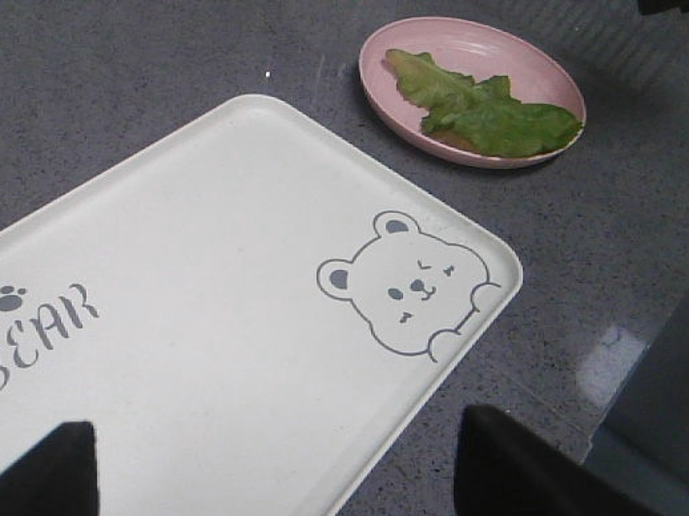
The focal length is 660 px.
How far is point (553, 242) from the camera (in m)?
0.498
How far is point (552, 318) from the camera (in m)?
0.452
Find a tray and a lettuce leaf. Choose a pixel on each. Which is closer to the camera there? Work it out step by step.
Tray: pixel (210, 299), depth ≈ 41.9 cm
Lettuce leaf: pixel (479, 113), depth ≈ 54.1 cm
Compare the depths: 41.9 < 54.1
Answer: tray
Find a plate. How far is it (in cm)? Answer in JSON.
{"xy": [476, 49], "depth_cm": 62.9}
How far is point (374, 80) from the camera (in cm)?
56.5
